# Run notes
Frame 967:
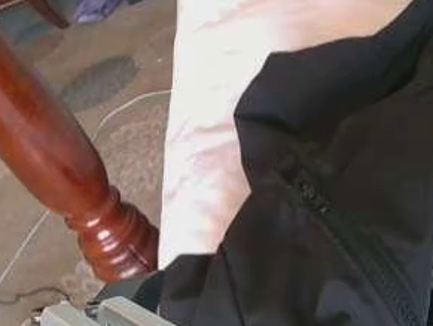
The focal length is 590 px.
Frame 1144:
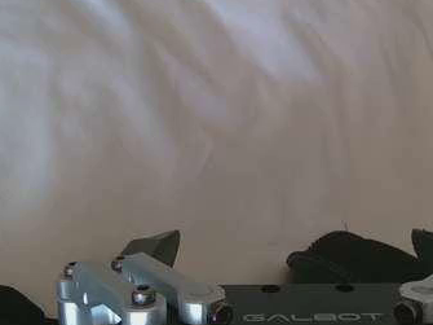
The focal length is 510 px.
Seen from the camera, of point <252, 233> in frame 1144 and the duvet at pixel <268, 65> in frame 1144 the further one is the duvet at pixel <268, 65> in frame 1144.
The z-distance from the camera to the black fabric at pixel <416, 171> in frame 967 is 34.5cm.
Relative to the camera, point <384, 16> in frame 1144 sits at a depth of 48.1cm.
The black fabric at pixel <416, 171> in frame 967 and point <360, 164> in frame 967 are 4.1cm apart.
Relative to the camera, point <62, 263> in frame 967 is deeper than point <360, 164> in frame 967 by 124.0cm.
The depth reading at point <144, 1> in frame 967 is 286.6cm.
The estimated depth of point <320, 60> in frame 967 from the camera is 51.3cm.
